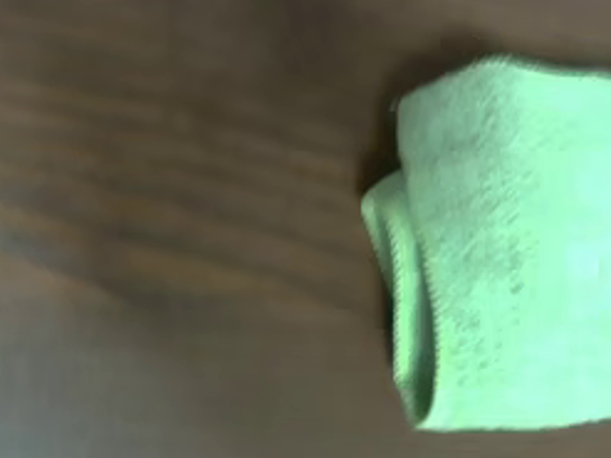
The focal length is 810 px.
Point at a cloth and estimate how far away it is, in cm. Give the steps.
Pixel: (575, 214)
Endpoints: (550, 67), (603, 417)
Apparent size = √((603 - 550)² + (417 - 67)²) = 354 px
True size ≈ 12.1 cm
Distance = focal length × true size / apparent size = 810 × 12.1 / 354 = 27.7 cm
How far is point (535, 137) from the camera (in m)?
0.275
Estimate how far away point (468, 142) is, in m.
0.271
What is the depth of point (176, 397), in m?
0.268
